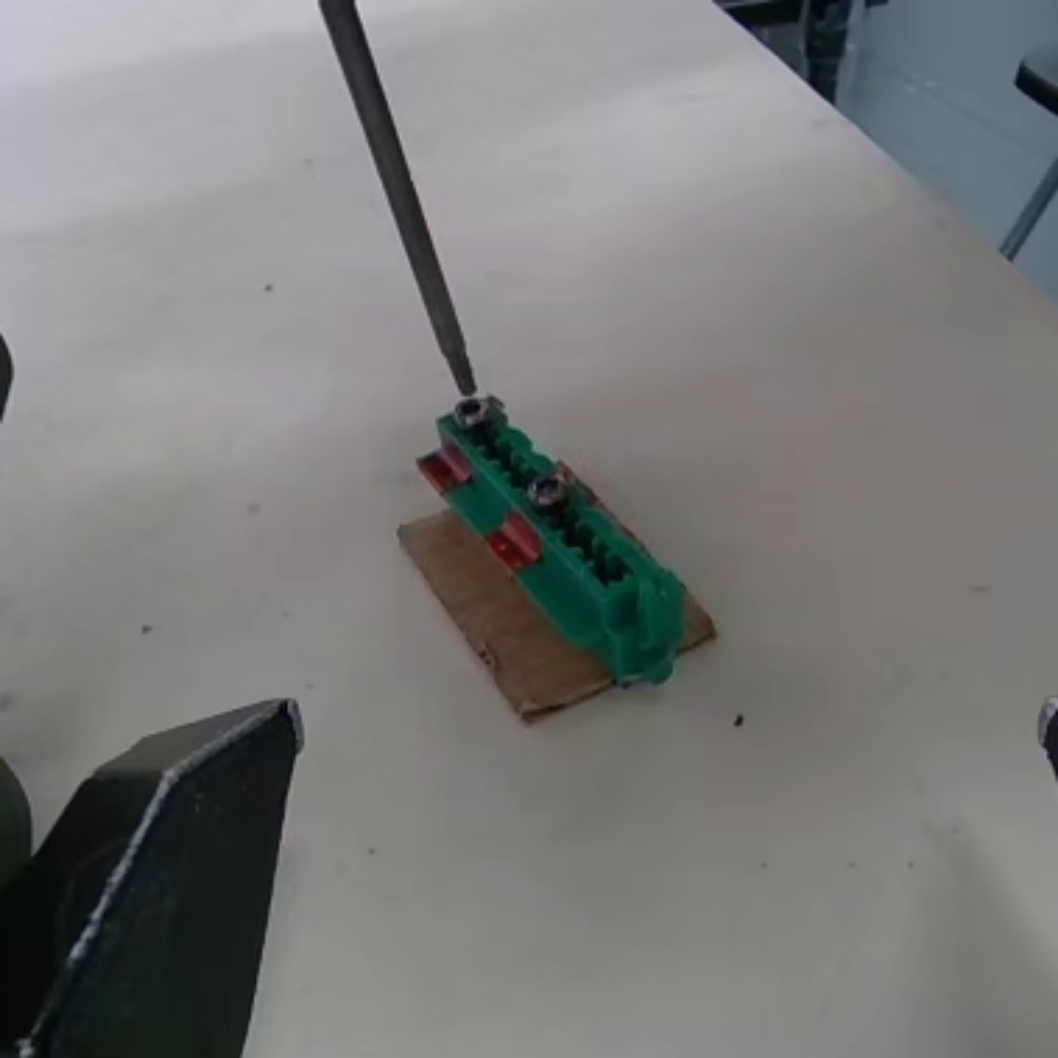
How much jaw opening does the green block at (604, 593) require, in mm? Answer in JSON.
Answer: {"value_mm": 14}
